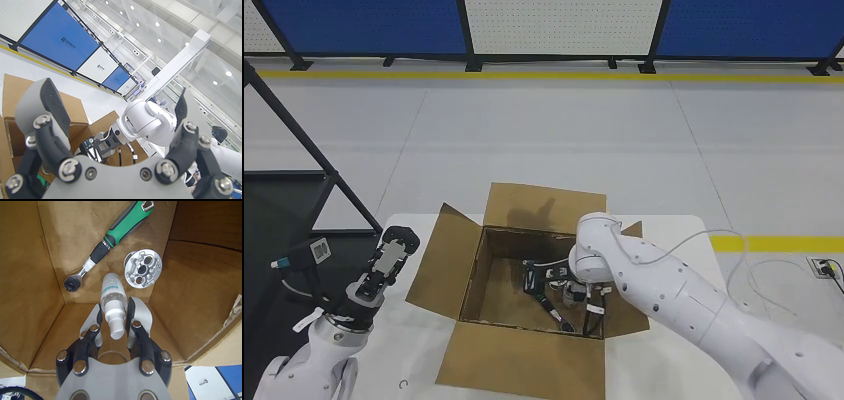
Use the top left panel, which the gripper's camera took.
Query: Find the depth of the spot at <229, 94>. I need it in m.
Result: 6.55m
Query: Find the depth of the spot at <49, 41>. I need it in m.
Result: 2.21m
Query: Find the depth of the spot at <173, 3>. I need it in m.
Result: 5.02m
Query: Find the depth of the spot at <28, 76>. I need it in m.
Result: 1.82m
